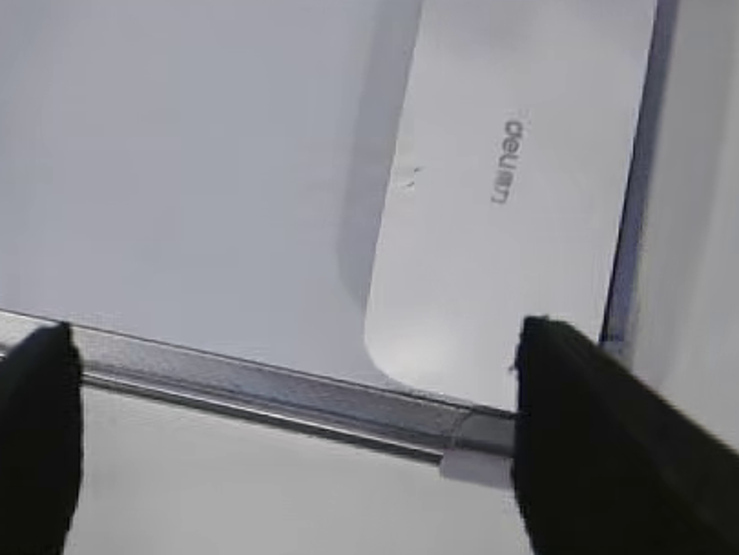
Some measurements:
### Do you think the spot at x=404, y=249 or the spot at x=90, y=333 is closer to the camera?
The spot at x=404, y=249

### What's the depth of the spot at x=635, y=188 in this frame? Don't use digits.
Twenty-seven centimetres

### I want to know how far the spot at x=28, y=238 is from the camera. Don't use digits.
Twenty-nine centimetres

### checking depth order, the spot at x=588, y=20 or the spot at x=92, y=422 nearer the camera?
The spot at x=588, y=20

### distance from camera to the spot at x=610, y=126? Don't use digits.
Twenty-four centimetres

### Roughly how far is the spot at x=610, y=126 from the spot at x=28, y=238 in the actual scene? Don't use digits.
Nineteen centimetres

